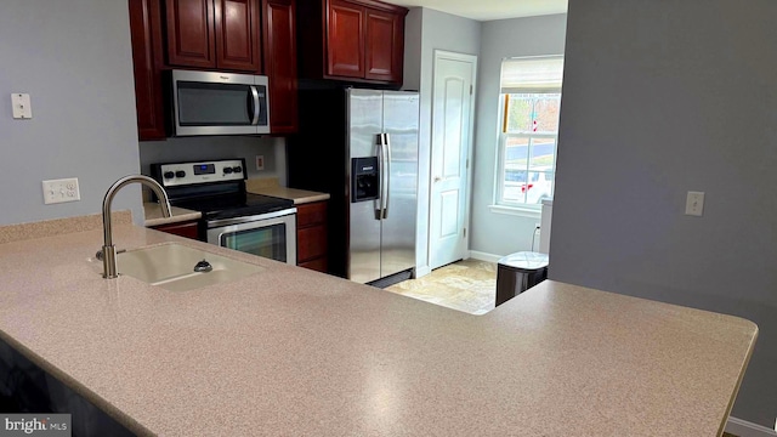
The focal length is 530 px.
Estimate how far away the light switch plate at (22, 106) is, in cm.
208.0
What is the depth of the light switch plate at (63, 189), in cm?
224.8
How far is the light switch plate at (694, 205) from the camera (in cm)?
238.5
